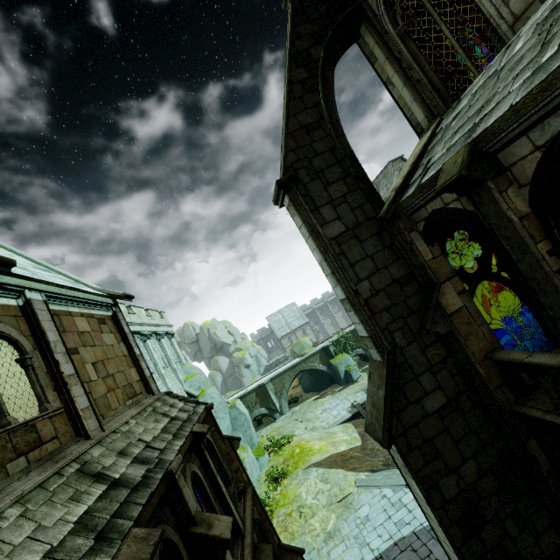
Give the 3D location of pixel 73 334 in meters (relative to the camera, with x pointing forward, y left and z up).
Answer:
(7.91, 5.82, -1.55)

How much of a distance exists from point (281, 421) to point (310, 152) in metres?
33.1

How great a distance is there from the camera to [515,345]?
32.2 feet

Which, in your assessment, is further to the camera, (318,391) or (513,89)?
(318,391)

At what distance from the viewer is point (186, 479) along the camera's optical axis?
7.34 meters

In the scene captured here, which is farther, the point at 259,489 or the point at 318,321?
the point at 318,321

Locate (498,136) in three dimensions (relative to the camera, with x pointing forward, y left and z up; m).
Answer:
(4.29, -3.34, 2.20)

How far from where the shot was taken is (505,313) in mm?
18109

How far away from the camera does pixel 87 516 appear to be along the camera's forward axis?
4363mm

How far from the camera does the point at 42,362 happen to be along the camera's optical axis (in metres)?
6.30

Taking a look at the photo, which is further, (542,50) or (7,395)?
(7,395)

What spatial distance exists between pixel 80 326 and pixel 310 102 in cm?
927

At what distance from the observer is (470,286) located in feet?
25.0

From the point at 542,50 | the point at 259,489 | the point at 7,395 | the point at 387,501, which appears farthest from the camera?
the point at 259,489

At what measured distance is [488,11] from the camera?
6.07 metres

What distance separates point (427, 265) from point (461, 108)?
368cm

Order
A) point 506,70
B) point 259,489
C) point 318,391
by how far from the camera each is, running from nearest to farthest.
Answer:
point 506,70 < point 259,489 < point 318,391

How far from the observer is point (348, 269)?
6.87 m

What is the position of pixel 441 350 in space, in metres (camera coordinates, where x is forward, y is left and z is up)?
(6.73, -3.88, -1.69)

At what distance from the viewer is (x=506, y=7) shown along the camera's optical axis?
578 cm

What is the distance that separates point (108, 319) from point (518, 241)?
39.2 feet

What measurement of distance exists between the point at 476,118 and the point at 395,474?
1836 centimetres

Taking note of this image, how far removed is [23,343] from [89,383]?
206 centimetres
